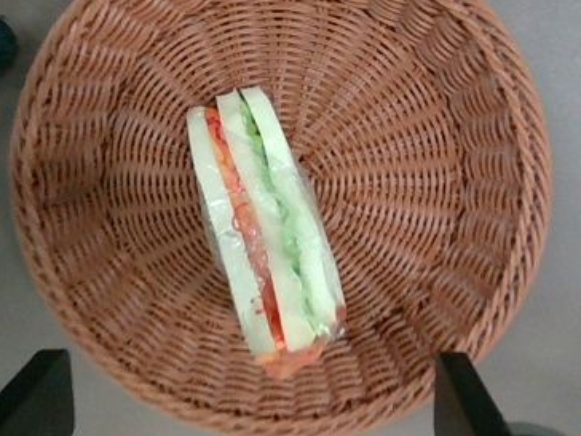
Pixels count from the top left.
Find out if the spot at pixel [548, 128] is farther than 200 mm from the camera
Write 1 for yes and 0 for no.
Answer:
1
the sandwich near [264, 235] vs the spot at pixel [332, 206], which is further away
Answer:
spot at pixel [332, 206]
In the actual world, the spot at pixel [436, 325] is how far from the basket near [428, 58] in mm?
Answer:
156
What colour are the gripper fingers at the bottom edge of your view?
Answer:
Black
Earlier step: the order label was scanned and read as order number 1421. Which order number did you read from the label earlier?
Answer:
Order number 1421
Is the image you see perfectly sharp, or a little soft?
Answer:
It is a little soft and grainy, though the main things are still clear.
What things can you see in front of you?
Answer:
I can see a wrapped sandwich in a round wicker basket on a grey surface, my two gripper fingers, and part of a dark object at the left edge.
